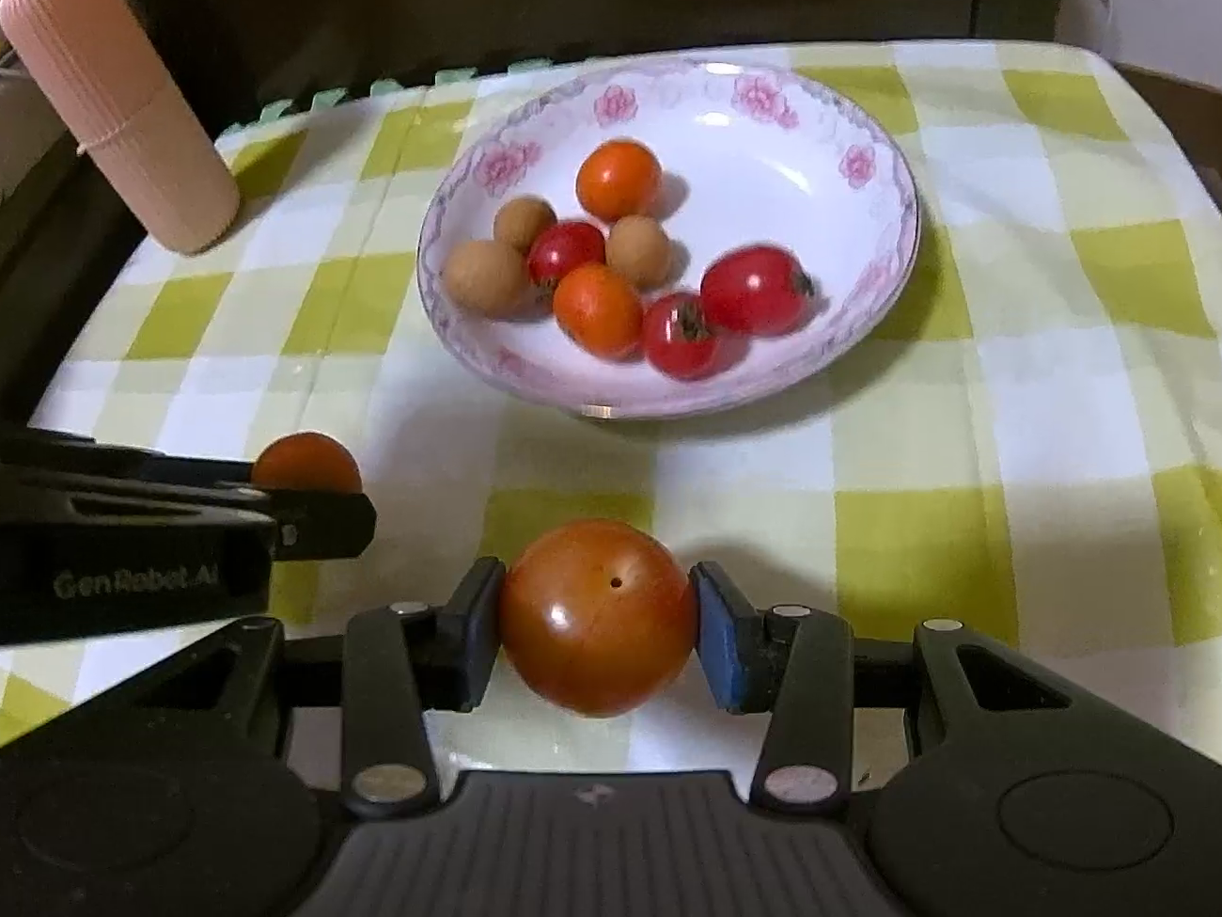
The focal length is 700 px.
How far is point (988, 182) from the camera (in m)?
0.249
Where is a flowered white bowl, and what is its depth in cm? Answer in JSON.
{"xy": [869, 135], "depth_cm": 23.8}
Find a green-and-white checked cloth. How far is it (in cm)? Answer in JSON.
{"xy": [1057, 324], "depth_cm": 21.1}
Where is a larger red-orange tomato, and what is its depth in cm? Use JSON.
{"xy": [600, 617], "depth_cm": 11.8}
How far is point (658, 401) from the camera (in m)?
0.206
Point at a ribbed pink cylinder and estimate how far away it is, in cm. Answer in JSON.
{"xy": [117, 100], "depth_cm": 25.2}
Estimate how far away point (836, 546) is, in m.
0.198
